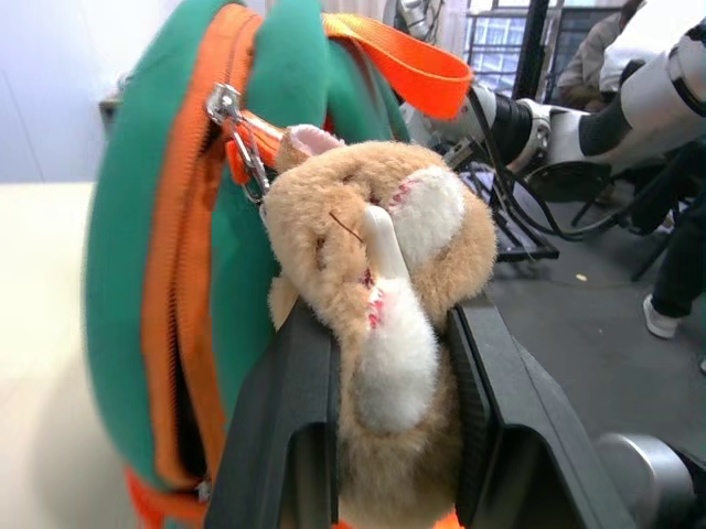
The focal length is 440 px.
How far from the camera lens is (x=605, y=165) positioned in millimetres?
363

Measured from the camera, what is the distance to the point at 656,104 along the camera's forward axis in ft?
1.008

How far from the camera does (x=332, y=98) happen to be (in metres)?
0.142

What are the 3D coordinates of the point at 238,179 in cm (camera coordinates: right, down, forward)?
(-2.8, -2.1, 10.5)

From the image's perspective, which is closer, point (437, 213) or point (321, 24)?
point (437, 213)

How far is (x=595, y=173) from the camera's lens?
1.221ft

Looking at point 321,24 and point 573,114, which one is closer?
point 321,24

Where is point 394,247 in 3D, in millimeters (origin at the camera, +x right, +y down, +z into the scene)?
(7, -3, 74)

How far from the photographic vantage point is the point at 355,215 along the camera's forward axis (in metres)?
0.076

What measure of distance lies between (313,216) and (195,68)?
66 mm

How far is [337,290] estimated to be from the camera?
71mm

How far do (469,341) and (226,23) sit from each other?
117 mm

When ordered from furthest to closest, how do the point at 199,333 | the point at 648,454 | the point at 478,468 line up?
1. the point at 648,454
2. the point at 199,333
3. the point at 478,468

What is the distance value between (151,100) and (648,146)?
14.19 inches

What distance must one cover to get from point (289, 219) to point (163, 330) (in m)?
0.049

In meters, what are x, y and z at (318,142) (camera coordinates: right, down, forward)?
(-0.008, -0.027, 0.095)

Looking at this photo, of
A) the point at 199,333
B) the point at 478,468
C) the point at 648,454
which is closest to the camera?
the point at 478,468

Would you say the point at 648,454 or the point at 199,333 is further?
the point at 648,454

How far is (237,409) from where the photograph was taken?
60mm

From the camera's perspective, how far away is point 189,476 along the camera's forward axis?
4.55 inches

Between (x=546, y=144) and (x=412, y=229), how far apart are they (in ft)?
1.160

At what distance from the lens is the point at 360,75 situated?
0.524ft
